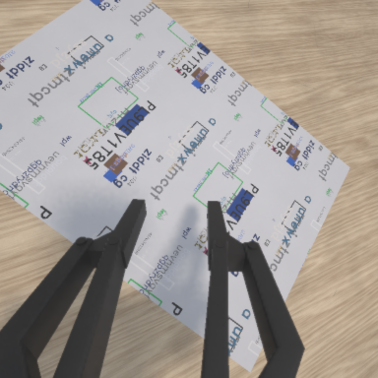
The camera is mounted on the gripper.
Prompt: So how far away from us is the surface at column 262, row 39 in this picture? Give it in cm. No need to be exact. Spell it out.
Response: Twenty-four centimetres.

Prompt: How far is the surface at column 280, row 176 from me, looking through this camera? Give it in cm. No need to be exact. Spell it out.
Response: Twenty-one centimetres.

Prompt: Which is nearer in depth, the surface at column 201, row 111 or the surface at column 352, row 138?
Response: The surface at column 201, row 111.

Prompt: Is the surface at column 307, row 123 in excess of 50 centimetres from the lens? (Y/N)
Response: N.

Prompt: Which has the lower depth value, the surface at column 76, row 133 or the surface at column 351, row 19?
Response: The surface at column 76, row 133.

